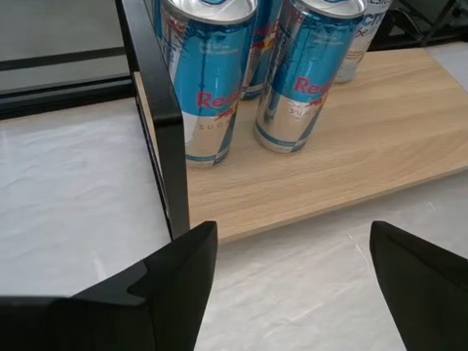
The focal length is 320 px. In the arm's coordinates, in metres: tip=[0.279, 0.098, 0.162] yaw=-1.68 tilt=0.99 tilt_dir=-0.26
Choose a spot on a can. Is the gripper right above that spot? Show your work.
Can: pixel (373, 19)
Going straight down, the gripper lands at: (226, 328)
Error right in the picture: about 0.101 m
Error up in the picture: about 0.244 m
Picture right, in the arm's axes = (cos(yaw), sin(yaw)) = (cos(-1.68), sin(-1.68)) = (-0.109, -0.994)
Picture up, in the arm's axes = (-sin(yaw), cos(yaw)) = (0.994, -0.109)
Move = error right * picture right + error up * picture up = 0.101 * (-0.109, -0.994) + 0.244 * (0.994, -0.109) = (0.232, -0.127) m
Target = tip + move = (0.279, 0.098) + (0.232, -0.127) = (0.511, -0.029) m
Length of the move = sqrt(0.232^2 + (-0.127)^2) = 0.264 m
Lined up (within 0.02 m)? 0.264 >= 0.02, so no
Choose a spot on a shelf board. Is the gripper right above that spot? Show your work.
Shelf board: pixel (404, 132)
Going straight down, the gripper lands at: (226, 328)
Error right in the picture: about 0.169 m
Error up in the picture: about 0.191 m
Picture right, in the arm's axes = (cos(yaw), sin(yaw)) = (cos(-1.68), sin(-1.68)) = (-0.109, -0.994)
Picture up, in the arm's axes = (-sin(yaw), cos(yaw)) = (0.994, -0.109)
Move = error right * picture right + error up * picture up = 0.169 * (-0.109, -0.994) + 0.191 * (0.994, -0.109) = (0.171, -0.189) m
Target = tip + move = (0.279, 0.098) + (0.171, -0.189) = (0.450, -0.091) m
Length of the move = sqrt(0.171^2 + (-0.189)^2) = 0.255 m
Lined up (within 0.02 m)? 0.255 >= 0.02, so no
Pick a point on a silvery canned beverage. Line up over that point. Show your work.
Silvery canned beverage: pixel (317, 23)
Going straight down, the gripper lands at: (226, 328)
Error right in the picture: about 0.020 m
Error up in the picture: about 0.135 m
Picture right, in the arm's axes = (cos(yaw), sin(yaw)) = (cos(-1.68), sin(-1.68)) = (-0.109, -0.994)
Picture up, in the arm's axes = (-sin(yaw), cos(yaw)) = (0.994, -0.109)
Move = error right * picture right + error up * picture up = 0.020 * (-0.109, -0.994) + 0.135 * (0.994, -0.109) = (0.132, -0.035) m
Target = tip + move = (0.279, 0.098) + (0.132, -0.035) = (0.411, 0.063) m
Length of the move = sqrt(0.132^2 + (-0.035)^2) = 0.137 m
Lined up to begin with (within 0.02 m)? 0.137 >= 0.02, so no
